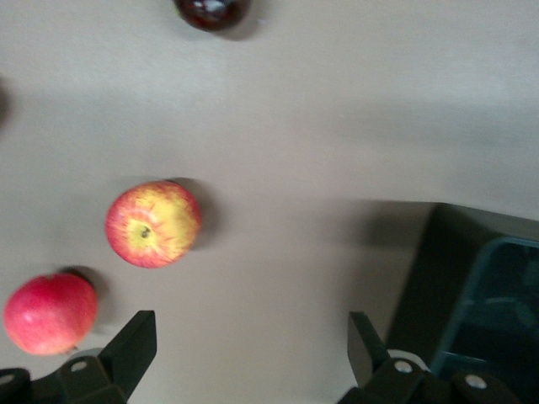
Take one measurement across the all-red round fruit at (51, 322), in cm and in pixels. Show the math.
Actual span ≈ 7.6 cm
Opposite edges: (45, 275), (56, 353)
Span in the image = √((56 − 45)² + (353 − 275)²) = 79 px
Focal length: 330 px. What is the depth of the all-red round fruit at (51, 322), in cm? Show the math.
Depth = focal length × actual span / span in the image = 330 × 7.6 / 79 = 31.7 cm
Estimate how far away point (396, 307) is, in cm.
33.3
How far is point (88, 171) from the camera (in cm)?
31.6
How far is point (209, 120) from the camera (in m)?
0.292
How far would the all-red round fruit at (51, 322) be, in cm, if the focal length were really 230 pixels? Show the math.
Depth = focal length × actual span / span in the image = 230 × 7.6 / 79 = 22.1 cm
